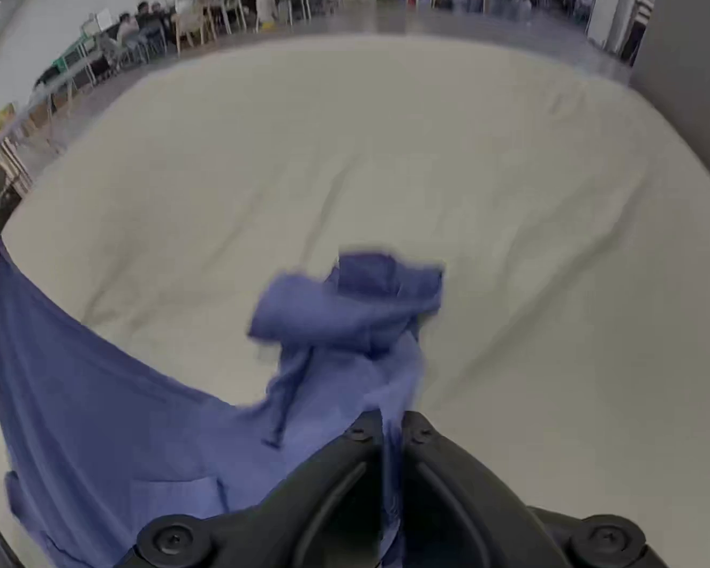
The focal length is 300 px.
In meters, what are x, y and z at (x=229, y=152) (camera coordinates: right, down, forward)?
(-0.200, -0.204, 0.429)

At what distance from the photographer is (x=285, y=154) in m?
0.403

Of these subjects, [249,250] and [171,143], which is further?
[171,143]

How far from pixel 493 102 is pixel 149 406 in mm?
677

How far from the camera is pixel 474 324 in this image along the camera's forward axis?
0.807 feet

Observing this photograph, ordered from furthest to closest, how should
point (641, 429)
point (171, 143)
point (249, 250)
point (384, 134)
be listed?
1. point (171, 143)
2. point (384, 134)
3. point (249, 250)
4. point (641, 429)

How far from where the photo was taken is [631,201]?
12.20 inches

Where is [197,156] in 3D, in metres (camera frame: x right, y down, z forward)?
(-0.266, -0.210, 0.440)

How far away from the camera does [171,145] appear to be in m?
0.485

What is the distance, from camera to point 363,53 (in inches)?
25.73

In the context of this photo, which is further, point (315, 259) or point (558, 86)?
point (558, 86)

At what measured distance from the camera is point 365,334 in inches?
9.61

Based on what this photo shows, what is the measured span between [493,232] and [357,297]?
0.162 metres

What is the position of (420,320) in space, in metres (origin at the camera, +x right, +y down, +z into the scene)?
(0.055, 0.031, 0.254)

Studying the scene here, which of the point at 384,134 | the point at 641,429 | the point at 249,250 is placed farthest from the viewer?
the point at 384,134

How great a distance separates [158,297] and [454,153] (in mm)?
405

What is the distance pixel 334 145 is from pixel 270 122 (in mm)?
156

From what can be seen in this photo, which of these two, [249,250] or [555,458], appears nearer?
[555,458]

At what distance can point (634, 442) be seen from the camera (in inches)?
6.49

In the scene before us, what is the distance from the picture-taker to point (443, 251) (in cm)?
28.9

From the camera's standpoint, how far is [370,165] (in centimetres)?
37.0

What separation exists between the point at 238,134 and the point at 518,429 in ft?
1.821

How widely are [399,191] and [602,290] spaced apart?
252 millimetres
